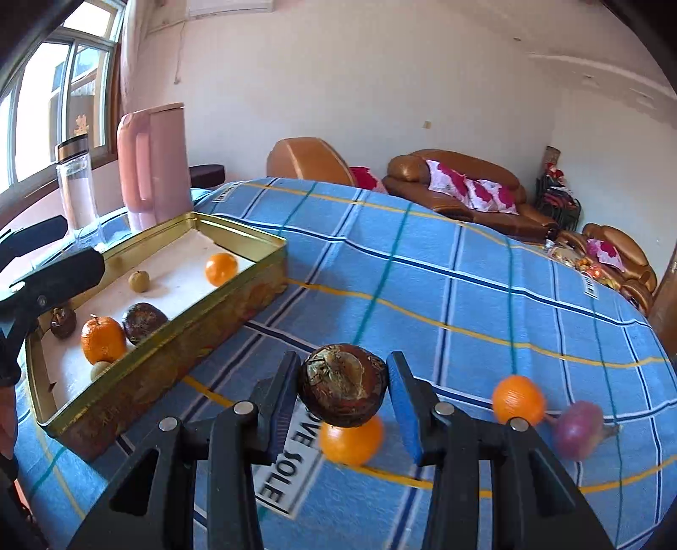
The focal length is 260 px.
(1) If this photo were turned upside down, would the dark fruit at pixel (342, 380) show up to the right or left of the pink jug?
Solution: left
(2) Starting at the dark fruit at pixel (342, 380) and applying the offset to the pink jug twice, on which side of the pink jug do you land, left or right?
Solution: left
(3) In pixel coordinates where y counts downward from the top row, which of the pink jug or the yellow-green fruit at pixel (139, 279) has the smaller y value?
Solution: the pink jug
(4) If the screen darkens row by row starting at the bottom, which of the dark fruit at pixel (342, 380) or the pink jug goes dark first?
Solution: the dark fruit
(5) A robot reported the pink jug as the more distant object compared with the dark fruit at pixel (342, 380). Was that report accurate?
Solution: yes
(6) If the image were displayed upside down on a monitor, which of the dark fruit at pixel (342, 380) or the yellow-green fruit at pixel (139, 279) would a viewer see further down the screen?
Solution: the yellow-green fruit
